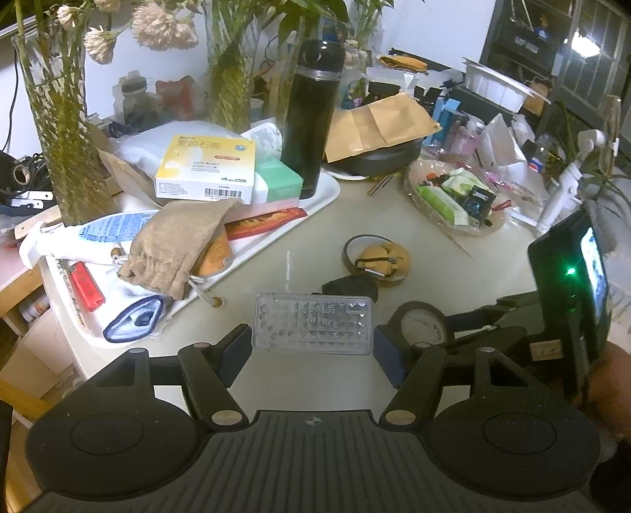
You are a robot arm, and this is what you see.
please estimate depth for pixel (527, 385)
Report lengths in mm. Around 62 millimeters
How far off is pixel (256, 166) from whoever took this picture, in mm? Around 381 millimeters
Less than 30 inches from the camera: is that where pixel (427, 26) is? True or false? False
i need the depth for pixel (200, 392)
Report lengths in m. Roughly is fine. Around 0.07 meters
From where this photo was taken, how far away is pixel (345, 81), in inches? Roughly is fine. Around 24 inches
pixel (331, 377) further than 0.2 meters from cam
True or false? True
